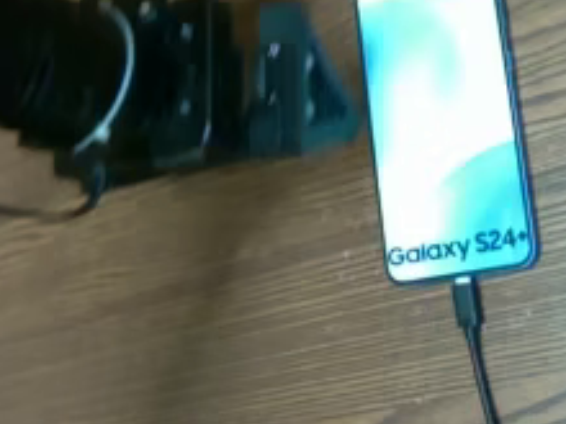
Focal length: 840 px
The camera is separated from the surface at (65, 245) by 535 millimetres.
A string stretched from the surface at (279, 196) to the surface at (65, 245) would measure 160 millimetres.
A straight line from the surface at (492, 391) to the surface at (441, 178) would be 102 millimetres long.
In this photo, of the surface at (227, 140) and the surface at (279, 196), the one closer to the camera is the surface at (227, 140).
